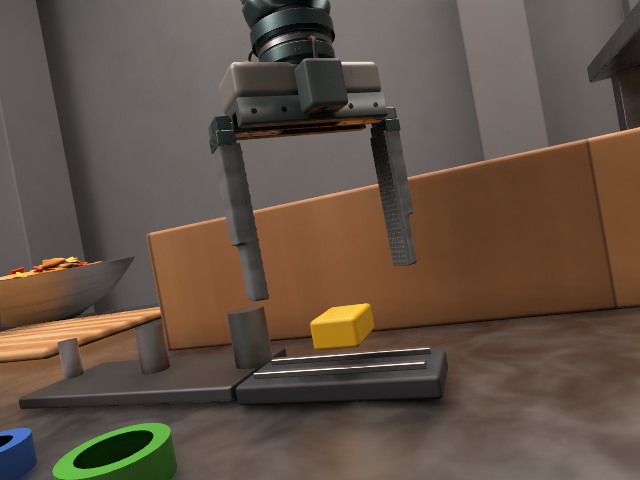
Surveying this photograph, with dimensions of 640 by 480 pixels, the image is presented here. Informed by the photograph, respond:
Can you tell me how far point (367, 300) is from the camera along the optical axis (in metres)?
0.510

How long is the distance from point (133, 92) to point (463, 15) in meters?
1.689

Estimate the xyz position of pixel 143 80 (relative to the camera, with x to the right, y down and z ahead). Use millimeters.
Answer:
(-918, -830, 2270)

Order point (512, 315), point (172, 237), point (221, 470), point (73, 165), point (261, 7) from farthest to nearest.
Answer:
point (73, 165)
point (172, 237)
point (512, 315)
point (261, 7)
point (221, 470)

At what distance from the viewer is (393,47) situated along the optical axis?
182.2 centimetres

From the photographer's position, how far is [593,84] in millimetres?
1588

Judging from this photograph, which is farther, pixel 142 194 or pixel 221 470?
pixel 142 194

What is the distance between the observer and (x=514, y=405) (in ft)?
0.880

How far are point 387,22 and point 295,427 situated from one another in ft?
6.135

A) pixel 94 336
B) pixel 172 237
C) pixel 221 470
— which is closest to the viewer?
pixel 221 470

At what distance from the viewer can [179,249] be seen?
1.958ft

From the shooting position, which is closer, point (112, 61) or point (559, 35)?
point (559, 35)

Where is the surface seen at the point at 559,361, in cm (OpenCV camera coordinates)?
(17.8, 9.0, 32.4)

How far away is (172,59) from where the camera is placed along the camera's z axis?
2.200 meters

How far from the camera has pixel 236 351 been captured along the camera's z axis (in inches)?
15.98

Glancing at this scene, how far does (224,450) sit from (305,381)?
76mm

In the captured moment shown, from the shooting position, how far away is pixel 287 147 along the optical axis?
6.629 ft

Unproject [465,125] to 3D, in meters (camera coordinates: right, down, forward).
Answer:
(0.583, -0.459, 1.748)

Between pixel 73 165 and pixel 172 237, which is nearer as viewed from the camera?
pixel 172 237

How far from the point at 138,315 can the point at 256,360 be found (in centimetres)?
56.5

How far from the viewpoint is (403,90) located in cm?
182.1

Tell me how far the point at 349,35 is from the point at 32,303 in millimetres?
1559

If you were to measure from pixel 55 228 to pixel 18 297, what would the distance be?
1.303 m
